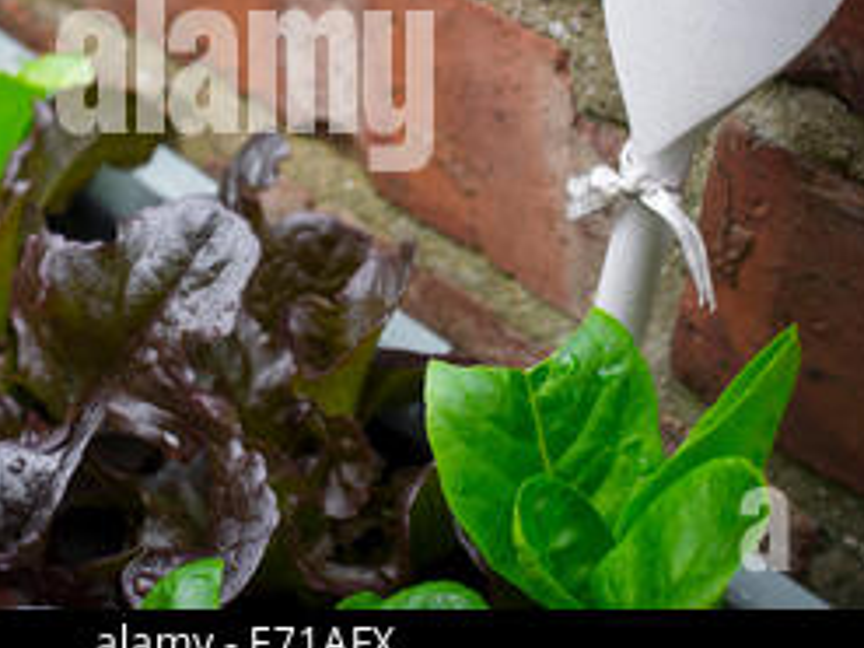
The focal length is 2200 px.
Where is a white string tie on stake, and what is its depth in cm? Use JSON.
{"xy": [652, 197], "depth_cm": 45.1}
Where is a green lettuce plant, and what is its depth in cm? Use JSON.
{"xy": [603, 471], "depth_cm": 44.4}
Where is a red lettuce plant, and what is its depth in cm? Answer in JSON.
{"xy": [64, 401], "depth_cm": 52.1}
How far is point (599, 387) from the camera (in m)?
0.441
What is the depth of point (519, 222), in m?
0.581
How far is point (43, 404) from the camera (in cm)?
53.0
